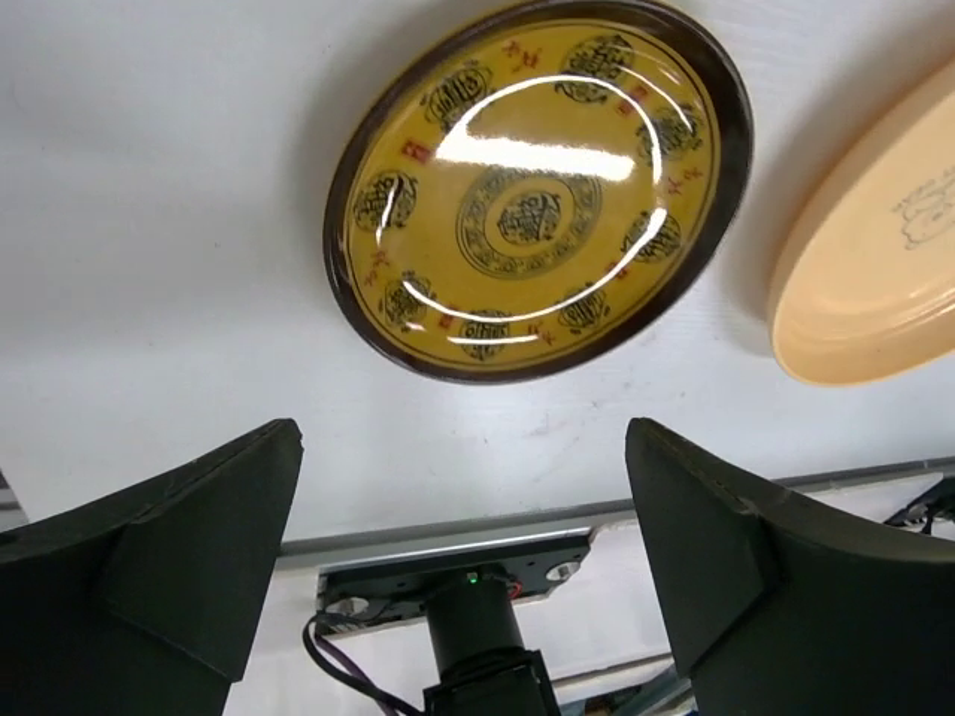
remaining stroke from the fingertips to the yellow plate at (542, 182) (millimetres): 95
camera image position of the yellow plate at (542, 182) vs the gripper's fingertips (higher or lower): higher
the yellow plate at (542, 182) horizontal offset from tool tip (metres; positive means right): 0.027
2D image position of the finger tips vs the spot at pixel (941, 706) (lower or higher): higher
